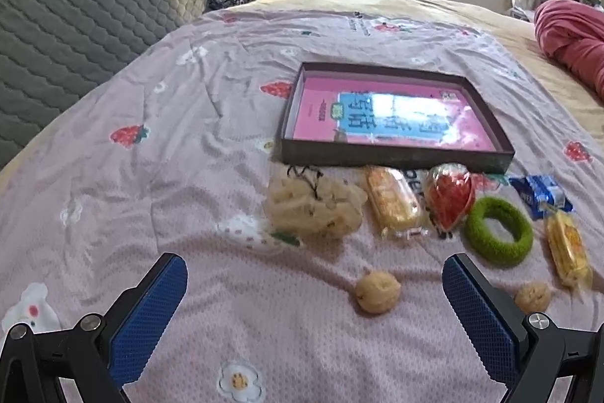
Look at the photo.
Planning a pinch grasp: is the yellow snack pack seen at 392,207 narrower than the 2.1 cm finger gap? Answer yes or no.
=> No
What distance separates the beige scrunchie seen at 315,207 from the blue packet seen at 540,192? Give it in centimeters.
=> About 27.7 cm
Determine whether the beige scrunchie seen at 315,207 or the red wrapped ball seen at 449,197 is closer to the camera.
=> The beige scrunchie
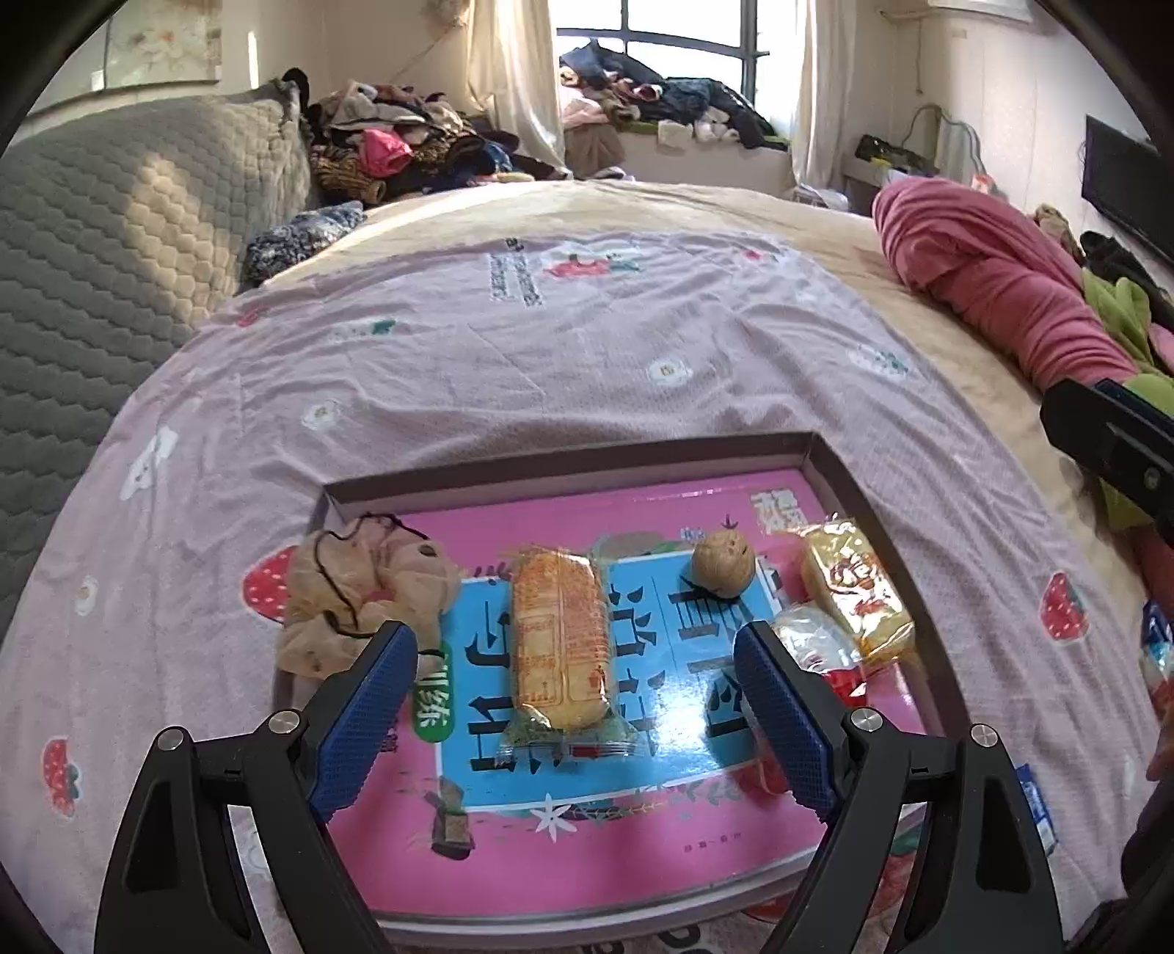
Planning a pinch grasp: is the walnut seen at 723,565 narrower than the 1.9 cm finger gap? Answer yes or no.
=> No
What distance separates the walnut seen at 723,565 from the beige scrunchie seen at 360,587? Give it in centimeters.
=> About 15.8 cm
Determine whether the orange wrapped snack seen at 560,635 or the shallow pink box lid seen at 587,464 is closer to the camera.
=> The orange wrapped snack
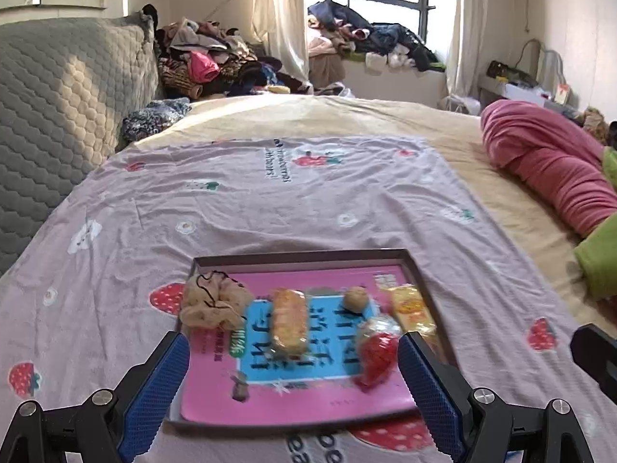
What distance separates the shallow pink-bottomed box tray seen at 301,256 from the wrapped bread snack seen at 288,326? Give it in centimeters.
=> About 12.1 cm
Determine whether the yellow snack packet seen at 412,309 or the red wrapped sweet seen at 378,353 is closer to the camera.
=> The red wrapped sweet
